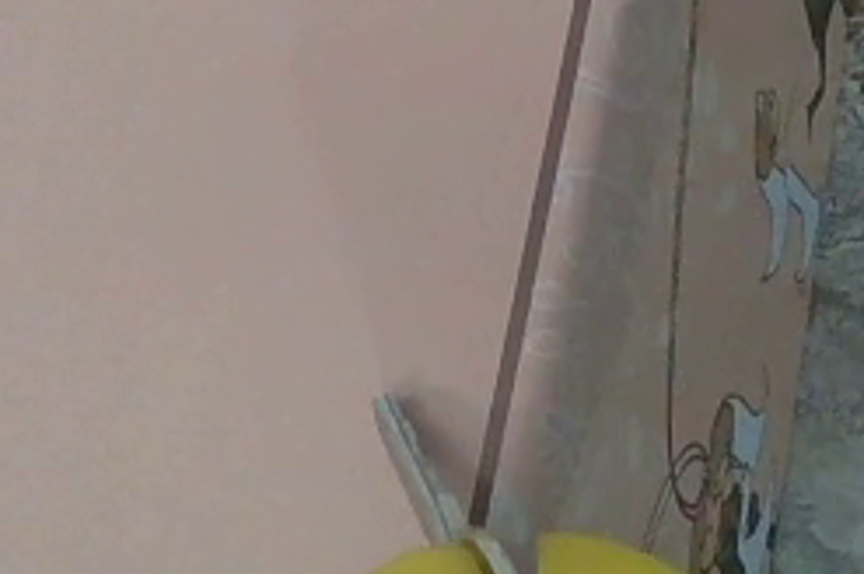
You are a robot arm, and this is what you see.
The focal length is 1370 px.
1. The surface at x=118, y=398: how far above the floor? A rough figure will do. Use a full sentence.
The surface at x=118, y=398 is 86 mm above the floor.
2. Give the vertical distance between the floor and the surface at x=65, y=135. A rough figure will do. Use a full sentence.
Relative to the floor, the height of the surface at x=65, y=135 is 86 mm.
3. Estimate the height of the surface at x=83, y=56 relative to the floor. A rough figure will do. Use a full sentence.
The surface at x=83, y=56 is 86 mm above the floor.
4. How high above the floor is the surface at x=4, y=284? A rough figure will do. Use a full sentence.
The surface at x=4, y=284 is 86 mm above the floor.
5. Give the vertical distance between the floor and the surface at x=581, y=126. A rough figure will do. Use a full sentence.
Measured up from the floor, the surface at x=581, y=126 is at 85 mm.
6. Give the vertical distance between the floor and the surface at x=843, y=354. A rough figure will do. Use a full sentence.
The surface at x=843, y=354 is 0 mm above the floor.
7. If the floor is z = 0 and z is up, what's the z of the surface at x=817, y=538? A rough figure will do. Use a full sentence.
Measured up from the floor, the surface at x=817, y=538 is at 0 mm.
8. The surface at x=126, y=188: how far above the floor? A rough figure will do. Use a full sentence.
Relative to the floor, the height of the surface at x=126, y=188 is 86 mm.
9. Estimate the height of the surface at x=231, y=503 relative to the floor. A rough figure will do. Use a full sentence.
Measured up from the floor, the surface at x=231, y=503 is at 86 mm.
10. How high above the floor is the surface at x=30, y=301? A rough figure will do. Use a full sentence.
Relative to the floor, the height of the surface at x=30, y=301 is 86 mm.
